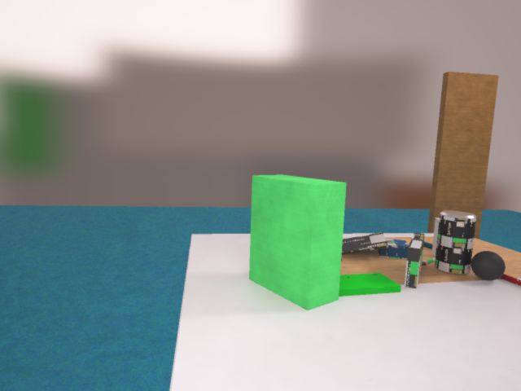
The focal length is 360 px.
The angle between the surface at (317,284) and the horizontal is 90 degrees.
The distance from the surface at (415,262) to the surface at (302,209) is 25.4 cm.
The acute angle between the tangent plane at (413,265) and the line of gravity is 0 degrees.
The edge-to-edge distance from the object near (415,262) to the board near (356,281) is 2.2 cm.
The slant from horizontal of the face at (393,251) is 90 degrees.
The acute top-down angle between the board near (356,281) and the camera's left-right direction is 14 degrees.
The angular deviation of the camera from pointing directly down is 82 degrees.
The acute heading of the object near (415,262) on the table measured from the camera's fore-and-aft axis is 28 degrees.
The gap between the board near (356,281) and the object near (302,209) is 0.6 cm.
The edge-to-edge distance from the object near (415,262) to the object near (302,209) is 15.0 cm.
